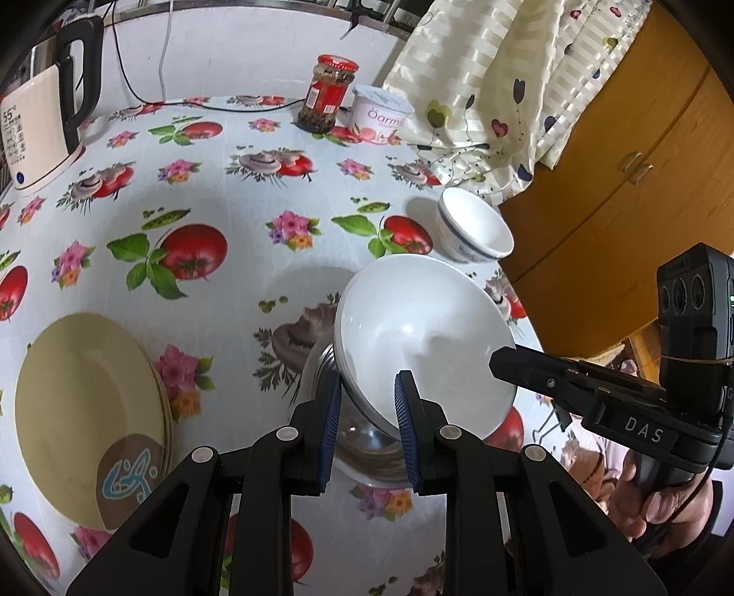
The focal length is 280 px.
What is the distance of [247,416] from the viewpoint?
178mm

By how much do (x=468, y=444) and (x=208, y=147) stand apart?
422 mm

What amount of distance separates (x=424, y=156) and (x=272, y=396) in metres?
0.613

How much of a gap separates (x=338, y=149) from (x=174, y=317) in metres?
0.348

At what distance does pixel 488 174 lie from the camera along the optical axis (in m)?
0.577

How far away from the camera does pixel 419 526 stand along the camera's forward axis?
175mm

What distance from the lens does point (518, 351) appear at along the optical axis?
0.140 meters

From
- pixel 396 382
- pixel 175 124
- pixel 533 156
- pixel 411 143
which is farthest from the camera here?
pixel 411 143

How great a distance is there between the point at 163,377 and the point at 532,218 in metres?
1.106

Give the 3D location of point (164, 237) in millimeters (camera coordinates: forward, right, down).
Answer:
(214, -191, -67)

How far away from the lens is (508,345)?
0.161 metres

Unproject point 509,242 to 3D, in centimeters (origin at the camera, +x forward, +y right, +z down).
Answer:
(32.2, 18.6, -8.4)

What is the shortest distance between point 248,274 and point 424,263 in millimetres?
152

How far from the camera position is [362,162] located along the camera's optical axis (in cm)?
39.7

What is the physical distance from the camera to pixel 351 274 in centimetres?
27.4

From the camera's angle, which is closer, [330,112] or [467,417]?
[467,417]

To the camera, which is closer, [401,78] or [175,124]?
[175,124]

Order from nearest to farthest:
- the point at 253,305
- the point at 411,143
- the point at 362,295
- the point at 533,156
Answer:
the point at 362,295 → the point at 253,305 → the point at 533,156 → the point at 411,143

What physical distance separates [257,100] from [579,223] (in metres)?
0.985

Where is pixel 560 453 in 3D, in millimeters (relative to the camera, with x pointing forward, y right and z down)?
(260, 248, 185)

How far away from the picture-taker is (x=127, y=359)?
132mm

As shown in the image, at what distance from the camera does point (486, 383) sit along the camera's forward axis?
0.520ft

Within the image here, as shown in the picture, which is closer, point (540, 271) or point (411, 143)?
point (411, 143)
